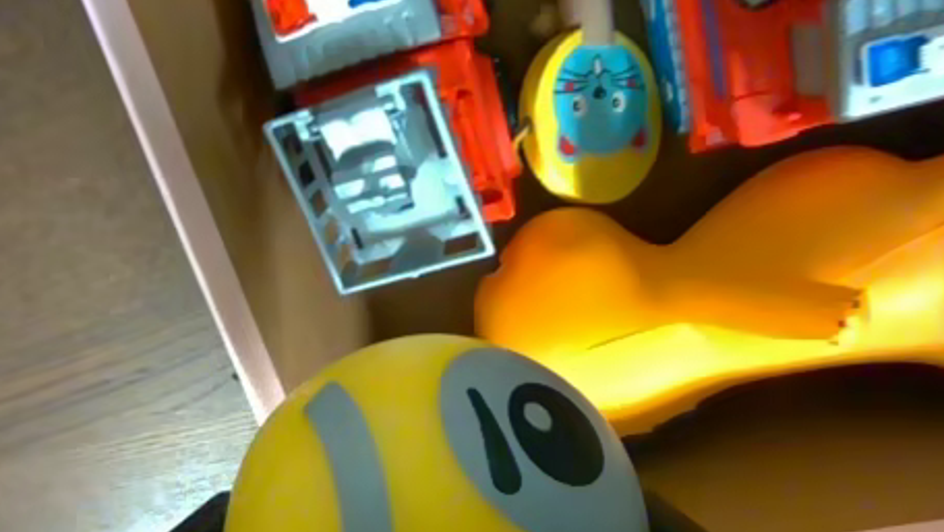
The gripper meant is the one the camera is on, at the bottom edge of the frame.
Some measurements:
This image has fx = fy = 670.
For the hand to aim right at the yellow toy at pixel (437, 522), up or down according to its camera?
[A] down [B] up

[B] up

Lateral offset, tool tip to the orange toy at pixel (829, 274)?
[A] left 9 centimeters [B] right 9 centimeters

[B] right 9 centimeters

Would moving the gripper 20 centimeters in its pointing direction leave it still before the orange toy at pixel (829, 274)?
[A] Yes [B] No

[B] No

